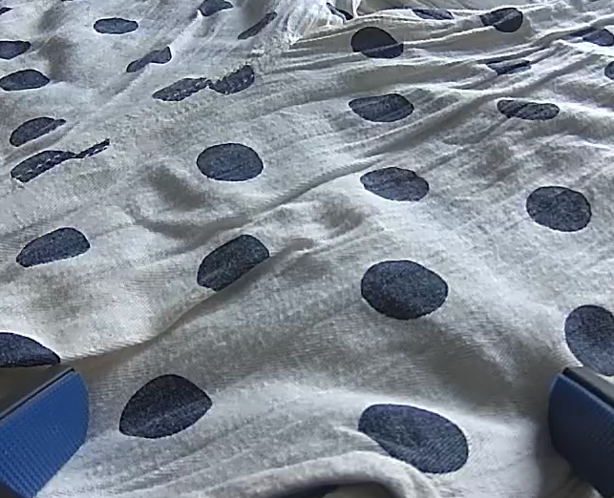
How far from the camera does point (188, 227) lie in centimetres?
19.8

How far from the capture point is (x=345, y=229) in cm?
19.5

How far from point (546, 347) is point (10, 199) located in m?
0.15

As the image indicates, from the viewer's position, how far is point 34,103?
26.7 cm

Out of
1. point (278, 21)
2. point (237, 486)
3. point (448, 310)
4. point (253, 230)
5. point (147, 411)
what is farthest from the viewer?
point (278, 21)

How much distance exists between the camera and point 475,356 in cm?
15.9

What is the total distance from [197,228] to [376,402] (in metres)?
0.08

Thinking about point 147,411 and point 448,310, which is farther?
point 448,310

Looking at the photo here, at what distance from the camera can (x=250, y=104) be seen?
0.25m

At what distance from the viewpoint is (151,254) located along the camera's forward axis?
7.45 inches

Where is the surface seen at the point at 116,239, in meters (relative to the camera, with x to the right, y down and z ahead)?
(-0.053, -0.002, 0.193)

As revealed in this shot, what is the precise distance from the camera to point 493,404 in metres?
0.15

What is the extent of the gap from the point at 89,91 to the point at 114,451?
0.18 metres

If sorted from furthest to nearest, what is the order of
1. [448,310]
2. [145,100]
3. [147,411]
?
[145,100] → [448,310] → [147,411]

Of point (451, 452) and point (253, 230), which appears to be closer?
point (451, 452)

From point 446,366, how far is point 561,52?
187 mm

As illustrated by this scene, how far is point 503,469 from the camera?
0.13m

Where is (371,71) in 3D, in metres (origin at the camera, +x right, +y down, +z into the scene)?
(0.025, -0.068, 0.265)

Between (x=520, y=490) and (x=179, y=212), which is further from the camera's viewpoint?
(x=179, y=212)

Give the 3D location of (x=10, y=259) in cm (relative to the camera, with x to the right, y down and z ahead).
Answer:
(-8.0, 0.4, 18.0)

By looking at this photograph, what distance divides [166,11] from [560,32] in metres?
0.19

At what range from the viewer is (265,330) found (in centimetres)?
16.6
